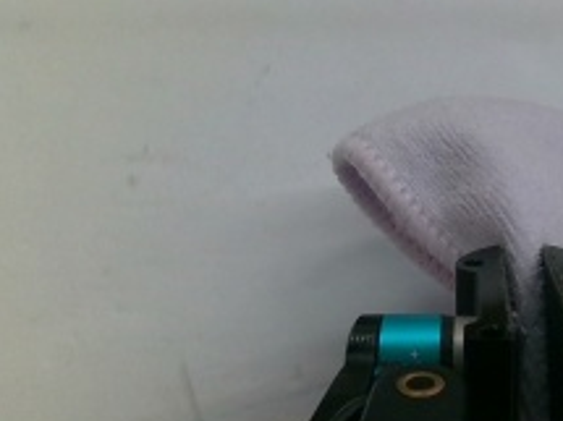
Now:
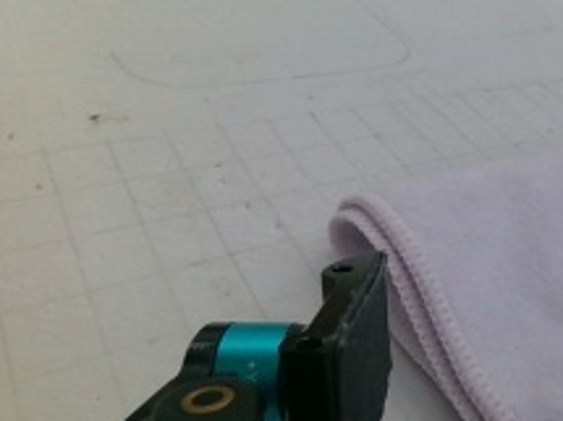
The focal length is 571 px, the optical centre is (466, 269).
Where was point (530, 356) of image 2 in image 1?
out of view
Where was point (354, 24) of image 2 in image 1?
out of view
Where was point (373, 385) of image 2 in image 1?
on the gripper
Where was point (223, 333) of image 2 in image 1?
on the gripper
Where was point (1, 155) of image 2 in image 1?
out of view
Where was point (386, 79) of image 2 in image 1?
out of view
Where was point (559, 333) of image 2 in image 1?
out of view
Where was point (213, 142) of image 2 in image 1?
out of view
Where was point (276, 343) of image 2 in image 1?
on the gripper
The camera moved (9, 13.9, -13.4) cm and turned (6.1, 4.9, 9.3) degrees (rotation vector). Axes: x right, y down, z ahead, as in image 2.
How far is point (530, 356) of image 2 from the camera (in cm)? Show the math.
Same point in image 1: out of view, so can't triangulate
Estimated depth ≈ 15.8 cm
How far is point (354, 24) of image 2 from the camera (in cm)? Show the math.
Same point in image 1: out of view, so can't triangulate
Estimated depth ≈ 32.6 cm
